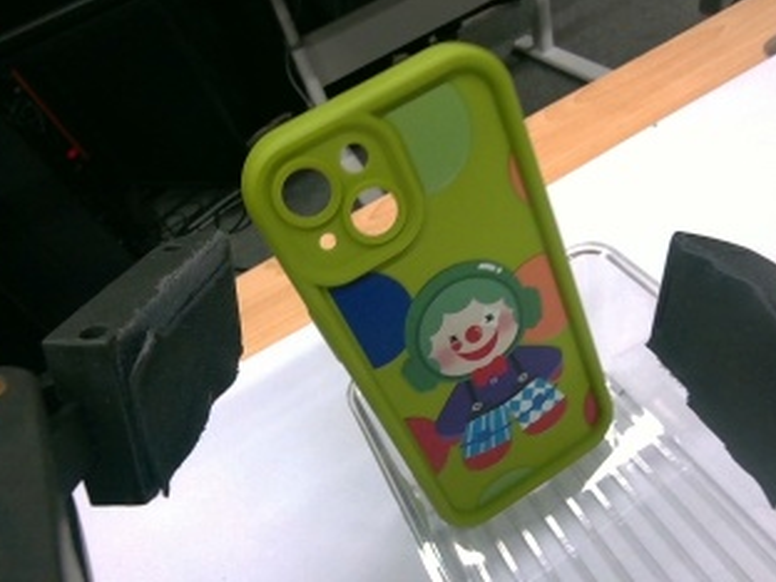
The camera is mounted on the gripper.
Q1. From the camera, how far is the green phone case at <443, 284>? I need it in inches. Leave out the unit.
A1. 6.2

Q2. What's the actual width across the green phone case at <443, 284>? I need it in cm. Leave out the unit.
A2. 7.4

